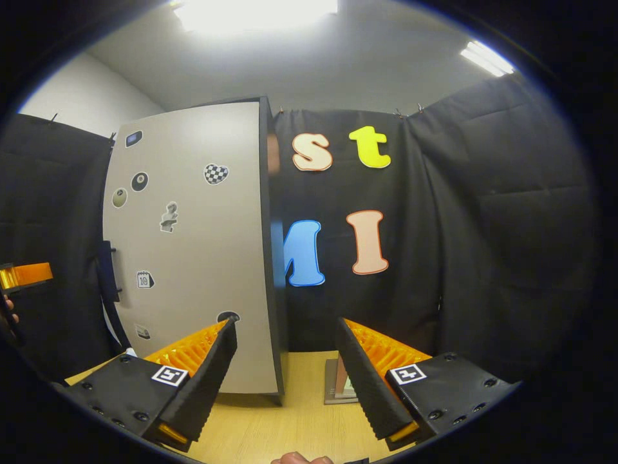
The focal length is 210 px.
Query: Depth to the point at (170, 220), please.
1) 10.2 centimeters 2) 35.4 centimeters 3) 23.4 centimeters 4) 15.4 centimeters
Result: 2
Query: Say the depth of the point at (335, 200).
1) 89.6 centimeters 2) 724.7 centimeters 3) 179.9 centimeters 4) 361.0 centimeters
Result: 1
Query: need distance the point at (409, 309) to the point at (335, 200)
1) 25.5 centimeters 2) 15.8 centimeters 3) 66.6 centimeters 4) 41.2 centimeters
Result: 3
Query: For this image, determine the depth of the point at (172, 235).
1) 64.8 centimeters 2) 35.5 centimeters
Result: 2
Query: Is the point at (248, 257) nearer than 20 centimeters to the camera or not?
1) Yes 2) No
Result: 2
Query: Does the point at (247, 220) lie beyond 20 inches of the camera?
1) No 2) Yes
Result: 1
